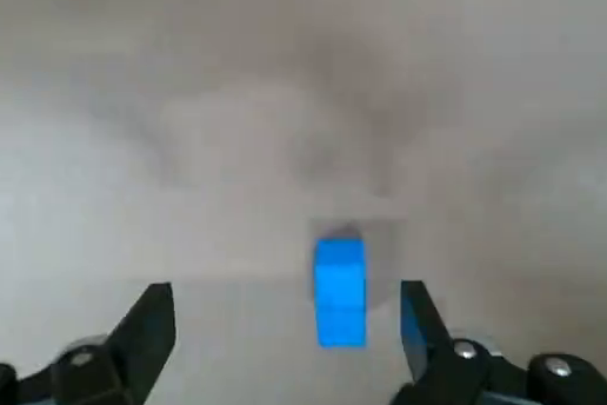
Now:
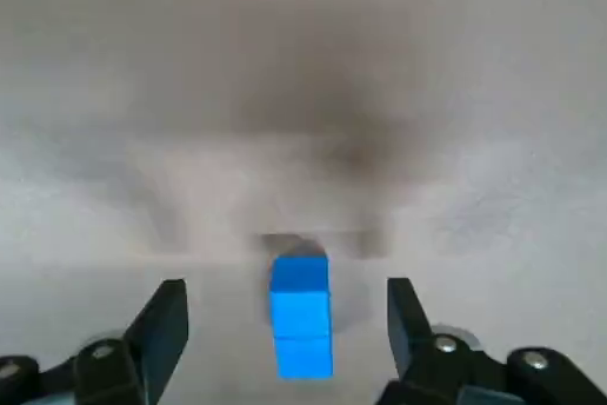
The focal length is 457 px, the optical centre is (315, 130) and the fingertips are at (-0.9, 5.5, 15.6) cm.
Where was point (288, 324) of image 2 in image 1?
[327, 299]
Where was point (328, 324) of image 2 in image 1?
[363, 300]
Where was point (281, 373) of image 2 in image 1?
[321, 342]
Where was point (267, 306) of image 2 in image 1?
[310, 283]
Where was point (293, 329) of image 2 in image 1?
[332, 303]
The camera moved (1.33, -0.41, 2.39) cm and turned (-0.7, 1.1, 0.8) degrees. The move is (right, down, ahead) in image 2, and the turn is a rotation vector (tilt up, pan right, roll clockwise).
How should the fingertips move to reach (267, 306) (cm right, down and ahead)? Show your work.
Same point in image 1: (310, 283)
Lens distortion: small
With the camera's turn undone = (310, 283) rotated by (0.7, -1.1, -0.8) degrees = (303, 277)
Parallax in x = 303 − 267 = 36 px
Pixels from centre = 303 − 315 = -12 px
Depth = (focal length × move right − pixels from centre × move ahead) / parallax = (457 × 1.33 − (-12) × 2.39) / 36 = (607.81 − (-28.68)) / 36 = 636.49 / 36 = 17.7 cm
Right of the camera = (x − centre x) × depth / focal length = (267 − 315) × 17.7 / 457 = -1.9 cm
Down from the camera = (y − centre y) × depth / focal length = (306 − 130) × 17.7 / 457 = 6.8 cm
From the fingertips = (right, down, depth) − fingertips = (-1.9, 6.8, 17.7) − (-0.9, 5.5, 15.6) = (-1.0, 1.3, 2.1) cm
Between the fingers? no
